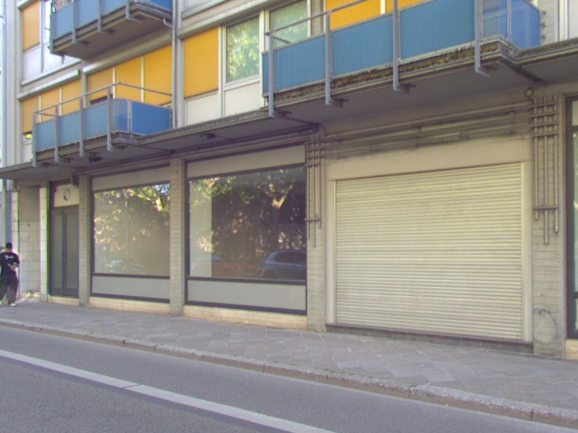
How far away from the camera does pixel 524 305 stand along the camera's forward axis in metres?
8.12

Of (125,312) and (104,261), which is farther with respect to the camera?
(104,261)

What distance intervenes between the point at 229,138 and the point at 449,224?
16.0 ft

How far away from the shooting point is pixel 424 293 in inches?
361

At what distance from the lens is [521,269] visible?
26.9 feet

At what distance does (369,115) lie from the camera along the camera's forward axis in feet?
32.3

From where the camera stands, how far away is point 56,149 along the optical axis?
14.0 m

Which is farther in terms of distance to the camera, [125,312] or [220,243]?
[220,243]

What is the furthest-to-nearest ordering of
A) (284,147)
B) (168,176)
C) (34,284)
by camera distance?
(34,284) → (168,176) → (284,147)

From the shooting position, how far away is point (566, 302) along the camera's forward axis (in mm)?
7692

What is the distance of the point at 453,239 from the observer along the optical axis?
8.87m

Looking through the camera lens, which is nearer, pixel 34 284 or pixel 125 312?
pixel 125 312

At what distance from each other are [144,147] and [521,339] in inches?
330

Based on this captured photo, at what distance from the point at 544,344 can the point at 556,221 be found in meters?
1.57

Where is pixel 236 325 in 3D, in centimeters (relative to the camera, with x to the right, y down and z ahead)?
(-102, 209, 1175)

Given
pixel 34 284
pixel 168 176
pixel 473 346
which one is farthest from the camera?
pixel 34 284

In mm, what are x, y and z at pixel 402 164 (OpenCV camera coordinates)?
(1799, -796, 9501)

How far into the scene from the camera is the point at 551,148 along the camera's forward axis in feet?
25.8

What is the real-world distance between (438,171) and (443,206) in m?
0.51

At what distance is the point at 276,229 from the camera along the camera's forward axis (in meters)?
21.2

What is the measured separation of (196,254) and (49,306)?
593cm

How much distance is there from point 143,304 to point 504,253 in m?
8.73

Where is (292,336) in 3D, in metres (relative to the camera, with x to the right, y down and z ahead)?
(0.06, 2.00, 10.15)
